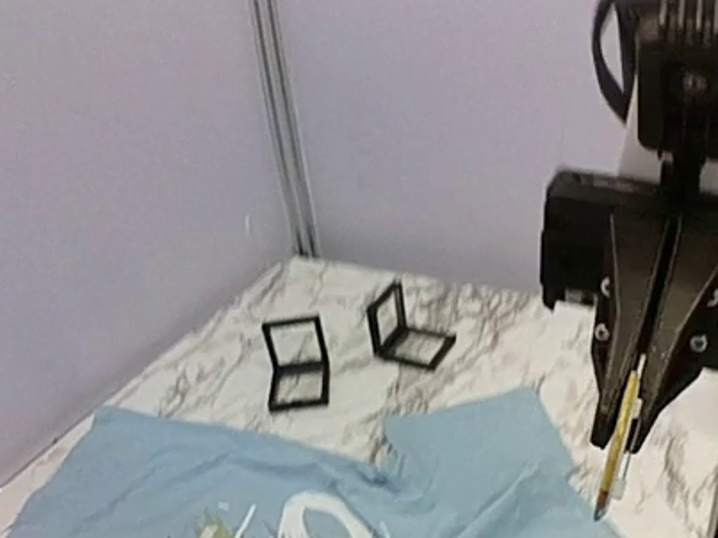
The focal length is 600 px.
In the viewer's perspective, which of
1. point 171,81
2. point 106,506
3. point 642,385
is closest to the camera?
point 642,385

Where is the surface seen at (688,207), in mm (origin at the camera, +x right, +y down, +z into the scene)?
(115, -23, 188)

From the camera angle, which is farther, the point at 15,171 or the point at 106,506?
the point at 15,171

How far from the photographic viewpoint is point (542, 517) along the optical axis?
46.6 cm

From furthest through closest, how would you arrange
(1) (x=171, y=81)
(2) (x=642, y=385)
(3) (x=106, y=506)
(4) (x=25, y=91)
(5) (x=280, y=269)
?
(5) (x=280, y=269) > (1) (x=171, y=81) > (4) (x=25, y=91) > (3) (x=106, y=506) > (2) (x=642, y=385)

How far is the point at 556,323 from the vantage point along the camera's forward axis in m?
0.727

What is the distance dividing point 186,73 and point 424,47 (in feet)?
1.092

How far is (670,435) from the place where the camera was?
525mm

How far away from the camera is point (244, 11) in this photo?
34.00 inches

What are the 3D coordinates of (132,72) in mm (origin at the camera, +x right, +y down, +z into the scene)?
(-297, -257, 723)

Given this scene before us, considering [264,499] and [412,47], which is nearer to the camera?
[264,499]

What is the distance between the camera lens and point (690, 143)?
17.2cm

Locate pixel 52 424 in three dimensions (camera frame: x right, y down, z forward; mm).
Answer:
(-397, 193, 689)

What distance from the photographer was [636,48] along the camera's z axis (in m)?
0.151

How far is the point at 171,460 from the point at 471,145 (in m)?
0.557

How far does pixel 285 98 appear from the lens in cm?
94.5

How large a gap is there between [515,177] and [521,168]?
0.052 feet

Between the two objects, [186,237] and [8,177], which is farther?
[186,237]

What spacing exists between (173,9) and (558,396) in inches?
27.47

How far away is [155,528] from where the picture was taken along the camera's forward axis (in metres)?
0.530

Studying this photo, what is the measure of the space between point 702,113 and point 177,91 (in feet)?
2.476

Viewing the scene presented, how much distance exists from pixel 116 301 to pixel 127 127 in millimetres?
229

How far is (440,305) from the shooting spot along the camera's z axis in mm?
811
